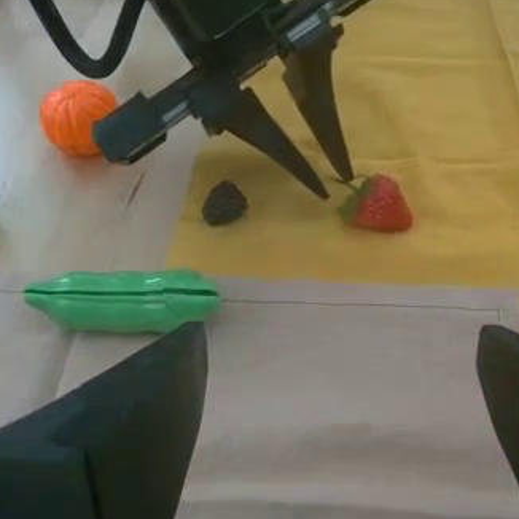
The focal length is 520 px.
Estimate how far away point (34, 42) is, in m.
0.44
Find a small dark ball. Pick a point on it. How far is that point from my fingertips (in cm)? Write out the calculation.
Where the fingertips would meet: pixel (339, 363), depth ≈ 10.9 cm
Small dark ball: pixel (223, 207), depth ≈ 30.1 cm
Ahead = object depth - fingertip depth = 30.1 - 10.9 = 19.2 cm
Right of the fingertips ≈ -4.8 cm
Down from the fingertips ≈ -5.7 cm
Distance = sqrt(ahead^2 + right^2 + down^2) = sqrt(19.2^2 + (-4.8)^2 + (-5.7)^2) = 20.6 cm
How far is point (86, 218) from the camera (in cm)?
31.6
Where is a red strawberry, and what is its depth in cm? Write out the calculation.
Position in the image: (376, 207)
Opposite edges: (348, 222), (403, 196)
Span in pixels = sqrt((403 - 348)^2 + (222 - 196)^2) = 61 px
Actual span ≈ 3.4 cm
Distance = focal length * actual span / span in pixels = 520 * 3.4 / 61 = 29.0 cm
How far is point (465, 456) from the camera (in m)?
0.22
